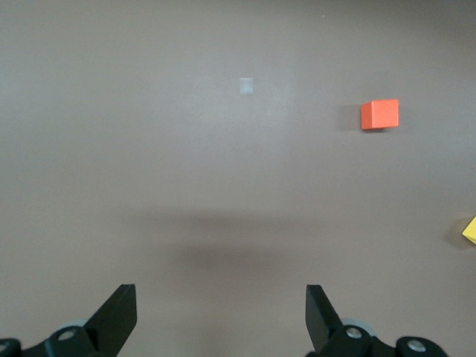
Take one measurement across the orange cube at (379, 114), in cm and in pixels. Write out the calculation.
Physical size ≈ 5.1 cm
Edges: (378, 99), (380, 128)
Size in the image = √((380 − 378)² + (128 − 99)²) = 29 px
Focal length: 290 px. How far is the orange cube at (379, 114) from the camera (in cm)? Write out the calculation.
Depth = focal length × physical size ÷ size in the image = 290 × 5.1 ÷ 29 = 51.0 cm
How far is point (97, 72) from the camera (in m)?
0.551
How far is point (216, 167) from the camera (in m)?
0.575
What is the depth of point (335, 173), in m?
0.581
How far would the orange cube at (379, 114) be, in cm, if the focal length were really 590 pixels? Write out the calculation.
Depth = focal length × physical size ÷ size in the image = 590 × 5.1 ÷ 29 = 103.8 cm
